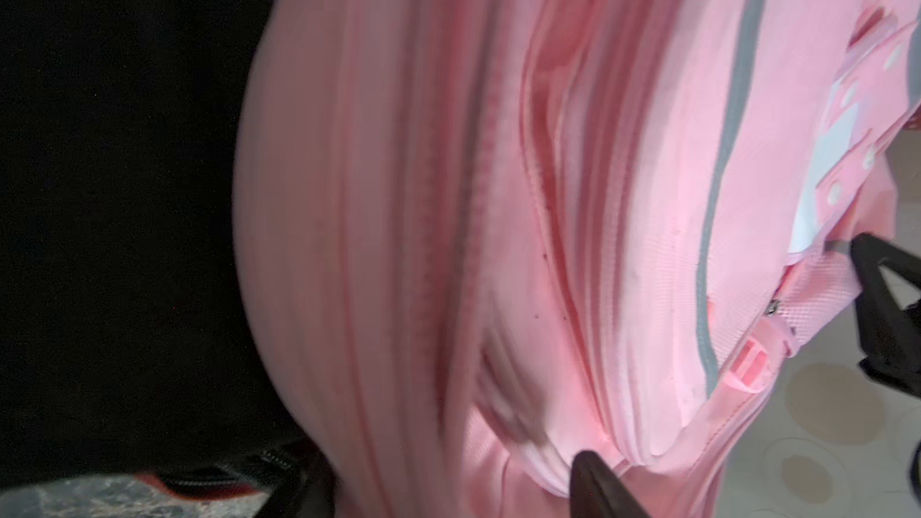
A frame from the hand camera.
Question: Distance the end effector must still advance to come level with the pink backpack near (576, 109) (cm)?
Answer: About 1.2cm.

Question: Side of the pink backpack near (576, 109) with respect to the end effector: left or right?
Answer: Right.

